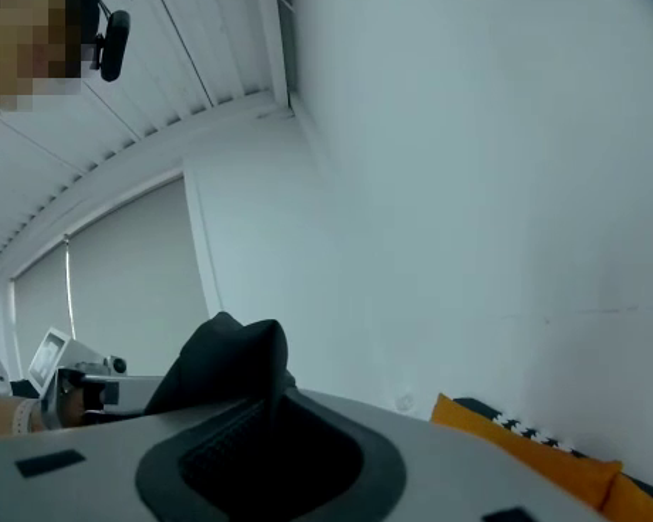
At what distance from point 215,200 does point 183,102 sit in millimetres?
898

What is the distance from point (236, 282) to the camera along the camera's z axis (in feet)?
4.04

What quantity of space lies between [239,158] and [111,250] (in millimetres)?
1417

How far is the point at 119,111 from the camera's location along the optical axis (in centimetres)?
95.4

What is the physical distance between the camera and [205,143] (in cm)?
141.7

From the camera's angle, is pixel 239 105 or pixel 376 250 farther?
pixel 239 105

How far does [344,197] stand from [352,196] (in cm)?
12.3

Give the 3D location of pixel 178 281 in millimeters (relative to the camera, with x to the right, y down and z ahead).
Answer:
(-1095, 144, 1338)

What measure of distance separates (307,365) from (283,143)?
1539mm

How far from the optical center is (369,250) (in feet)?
3.94

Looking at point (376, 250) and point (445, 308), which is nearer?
point (445, 308)

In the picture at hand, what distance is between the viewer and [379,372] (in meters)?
1.20

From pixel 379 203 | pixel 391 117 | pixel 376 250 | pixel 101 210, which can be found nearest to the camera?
pixel 391 117

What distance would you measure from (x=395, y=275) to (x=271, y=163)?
1.12 meters

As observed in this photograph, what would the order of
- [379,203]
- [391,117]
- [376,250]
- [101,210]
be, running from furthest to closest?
[101,210], [376,250], [379,203], [391,117]

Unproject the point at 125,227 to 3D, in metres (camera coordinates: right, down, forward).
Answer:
(-1.739, -0.335, 1.367)

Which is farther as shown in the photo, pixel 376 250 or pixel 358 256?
pixel 358 256

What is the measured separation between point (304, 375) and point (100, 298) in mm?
1874

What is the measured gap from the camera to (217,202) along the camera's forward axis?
52.30 inches

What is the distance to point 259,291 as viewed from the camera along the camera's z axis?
1.23 meters

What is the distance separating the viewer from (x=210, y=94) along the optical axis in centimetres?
129.1

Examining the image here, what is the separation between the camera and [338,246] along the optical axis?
1.34m

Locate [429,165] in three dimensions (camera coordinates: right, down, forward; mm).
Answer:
(311, -282, 604)
